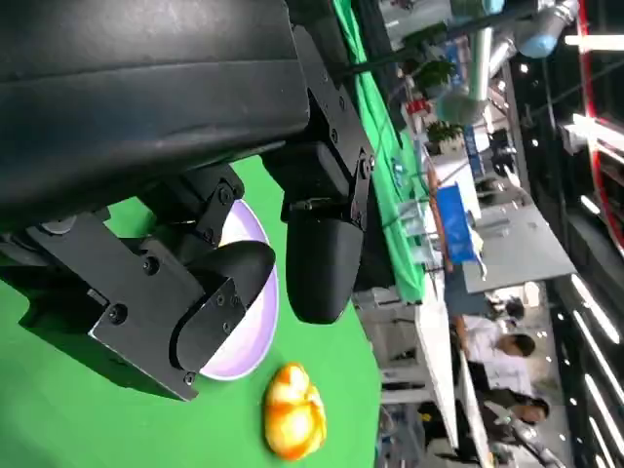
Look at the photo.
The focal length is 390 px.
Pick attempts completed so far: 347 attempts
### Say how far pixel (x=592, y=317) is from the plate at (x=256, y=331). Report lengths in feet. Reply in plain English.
As the crow flies, pixel (x=592, y=317) to the plate at (x=256, y=331) is 17.4ft.

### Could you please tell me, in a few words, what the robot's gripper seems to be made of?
Black metal and plastic or rubber

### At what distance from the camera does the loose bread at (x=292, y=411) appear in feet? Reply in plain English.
The loose bread at (x=292, y=411) has a depth from the camera of 1.3ft.

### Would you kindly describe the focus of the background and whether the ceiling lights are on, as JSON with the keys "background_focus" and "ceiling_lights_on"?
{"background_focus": "somewhat blurry", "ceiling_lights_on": true}

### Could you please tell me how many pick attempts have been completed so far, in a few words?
347 attempts

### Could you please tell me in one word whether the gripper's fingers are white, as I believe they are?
Black

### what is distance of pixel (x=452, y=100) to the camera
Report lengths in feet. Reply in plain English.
The depth at pixel (x=452, y=100) is 4.8ft.

